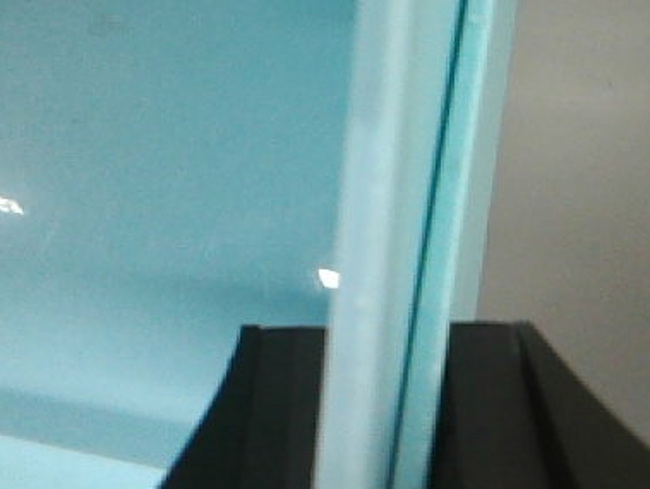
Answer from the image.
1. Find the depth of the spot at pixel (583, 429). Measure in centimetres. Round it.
Roughly 9 centimetres from the viewpoint.
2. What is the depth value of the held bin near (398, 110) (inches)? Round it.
Depth: 3 inches.
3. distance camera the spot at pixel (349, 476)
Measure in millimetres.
Maybe 81 millimetres.
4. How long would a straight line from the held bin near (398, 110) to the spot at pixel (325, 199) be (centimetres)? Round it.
About 15 centimetres.
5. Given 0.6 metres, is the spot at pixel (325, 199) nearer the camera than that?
yes
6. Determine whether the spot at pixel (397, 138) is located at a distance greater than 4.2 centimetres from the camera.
yes
